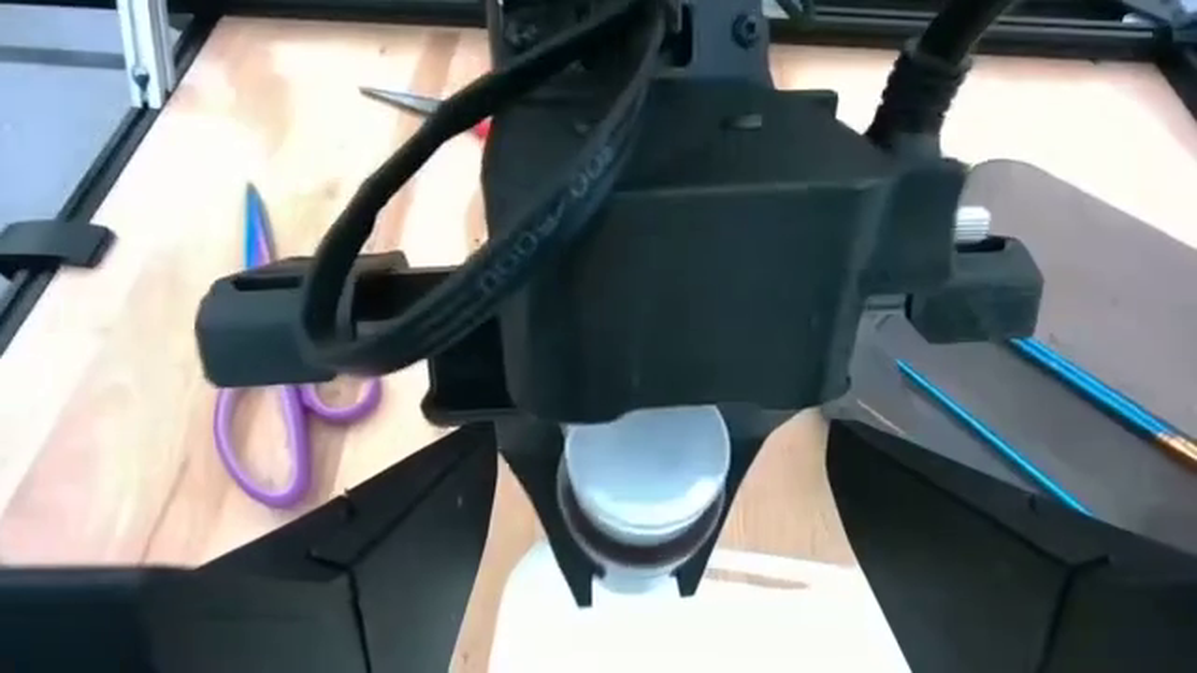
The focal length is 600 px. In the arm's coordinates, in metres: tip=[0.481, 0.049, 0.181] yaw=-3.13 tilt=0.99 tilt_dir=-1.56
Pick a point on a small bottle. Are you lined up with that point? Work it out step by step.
Small bottle: at (644, 473)
Going straight down, the gripper lands at: (660, 440)
Error right in the picture ≈ -0.002 m
Error up in the picture ≈ -0.005 m
Picture right, in the arm's axes = (cos(yaw), sin(yaw)) = (cos(-3.13), sin(-3.13)) = (-1.000, -0.012)
Picture up, in the arm's axes = (-sin(yaw), cos(yaw)) = (0.012, -1.000)
Move = error right × picture right + error up × picture up = -0.002 × (-1.000, -0.012) + (-0.005) × (0.012, -1.000) = (0.002, 0.005) m
Goal = tip + move = (0.481, 0.049) + (0.002, 0.005) = (0.483, 0.054) m
Length of the move = √(0.002² + 0.005²) = 0.005 m
Lined up (within 0.02 m)? 0.005 < 0.02, so yes
